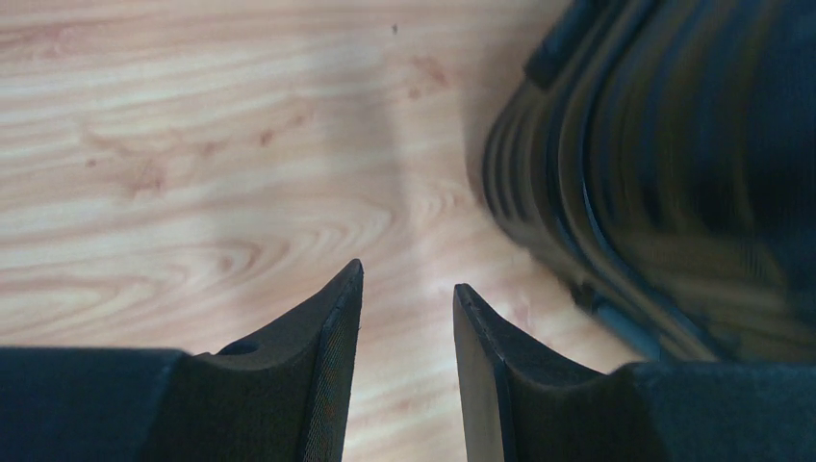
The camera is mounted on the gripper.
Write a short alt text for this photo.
Two dark gripper fingers point over a pale wood-grain surface, with a blurry, dark ribbed object on the right.

What's the along-axis gap between the gripper tips and the spot @ (x=663, y=165)? No need to be exact. Reply in plain English.
19mm forward.

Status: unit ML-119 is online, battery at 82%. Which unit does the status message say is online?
ML-119

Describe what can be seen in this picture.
A close view shows a pair of dark gripper fingers above a light wood-grain surface, beside an out-of-focus dark object with curved ridges.

The spot @ (x=663, y=165) is on the left or the right of the end effector? Reply in plain English.
Right!

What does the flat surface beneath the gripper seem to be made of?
It seems to be made of light wood, or something with a wood-grain finish.

